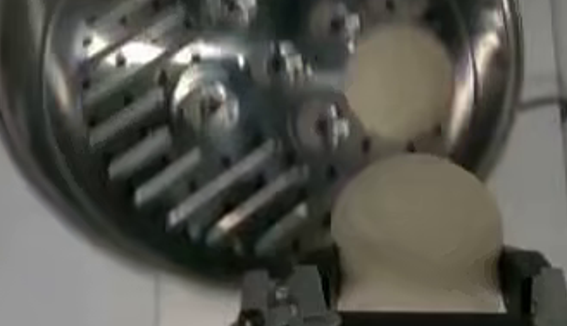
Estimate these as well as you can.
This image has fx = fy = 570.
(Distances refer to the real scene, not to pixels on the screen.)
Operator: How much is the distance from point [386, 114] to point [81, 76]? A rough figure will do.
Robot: 7 inches
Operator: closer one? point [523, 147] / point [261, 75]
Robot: Point [261, 75]
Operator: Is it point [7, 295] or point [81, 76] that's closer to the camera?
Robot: Point [81, 76]
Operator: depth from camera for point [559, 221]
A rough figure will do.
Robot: 20 inches
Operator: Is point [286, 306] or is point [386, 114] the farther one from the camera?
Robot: Point [386, 114]
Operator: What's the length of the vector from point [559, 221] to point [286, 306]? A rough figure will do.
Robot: 17 inches
